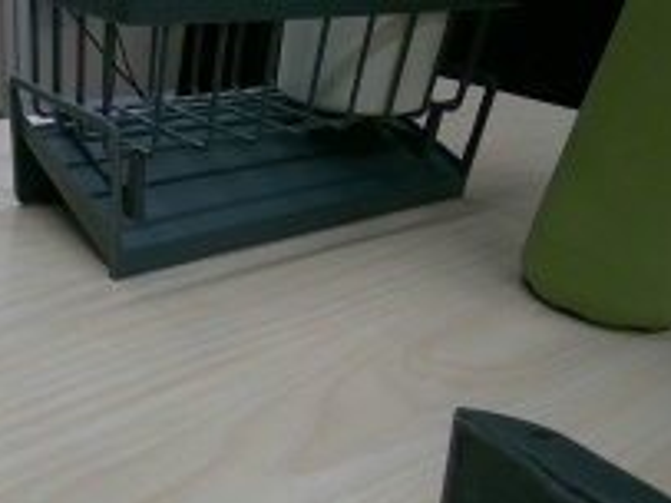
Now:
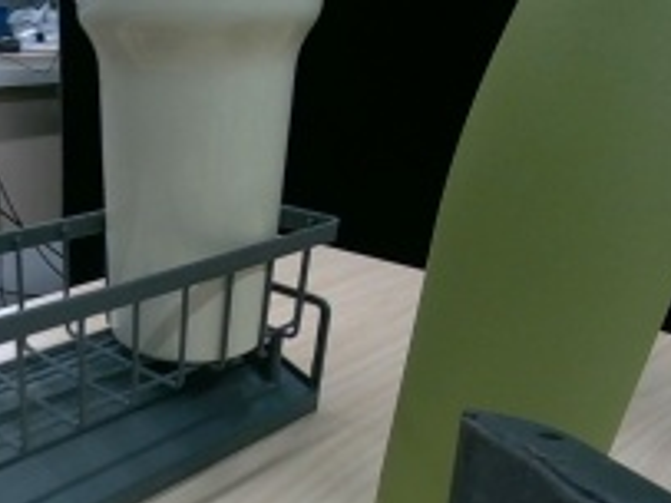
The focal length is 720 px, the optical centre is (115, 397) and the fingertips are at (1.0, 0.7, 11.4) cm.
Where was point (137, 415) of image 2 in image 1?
[296, 163]
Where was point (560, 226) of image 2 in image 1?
out of view
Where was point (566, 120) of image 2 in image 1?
out of view
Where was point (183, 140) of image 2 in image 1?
out of view
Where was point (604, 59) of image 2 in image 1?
out of view
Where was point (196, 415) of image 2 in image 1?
[352, 173]
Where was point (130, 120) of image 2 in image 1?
out of view
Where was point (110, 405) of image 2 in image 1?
[279, 139]
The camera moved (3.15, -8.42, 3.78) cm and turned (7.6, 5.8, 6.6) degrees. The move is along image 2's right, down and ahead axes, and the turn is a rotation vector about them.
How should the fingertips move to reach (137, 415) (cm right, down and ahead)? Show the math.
In image 1: (296, 163)
Lens distortion: small
Without the rotation = (296, 163) rotated by (-7.6, -5.8, -6.6) degrees = (194, 254)
Parallax in y = 254 - 415 = -161 px
Pixels from centre = 254 - 397 = -143 px
Depth = (focal length * move down - pixels from centre * move ahead) / parallax = (720 * (-8.42) - (-143) * 3.78) / (-161) = (-6062.4 - (-540.54)) / (-161) = -5521.86 / (-161) = 34.3 cm
Right of the camera = (x - centre x) * depth / focal length = (137 - 115) * 34.3 / 720 = 1.0 cm
Down from the camera = (y - centre y) * depth / focal length = (415 - 397) * 34.3 / 720 = 0.9 cm
From the fingertips = (right, down, depth) - fingertips = (1.0, 0.9, 34.3) - (1.0, 0.7, 11.4) = (0.0, 0.2, 22.9) cm
If I closed now, would that point be between the fingertips? no
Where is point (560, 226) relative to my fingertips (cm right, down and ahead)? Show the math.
In image 1: out of view, so can't triangulate
Depth ~ 19.4 cm
Right of the camera = (x - centre x) * depth / focal length = (560 - 115) * 19.4 / 720 = 12.0 cm
Down from the camera = (y - centre y) * depth / focal length = (226 - 397) * 19.4 / 720 = -4.6 cm
From the fingertips = (right, down, depth) - fingertips = (12.0, -4.6, 19.4) - (1.0, 0.7, 11.4) = (11.0, -5.3, 8.0) cm
If I closed now, would that point be between the fingertips? no
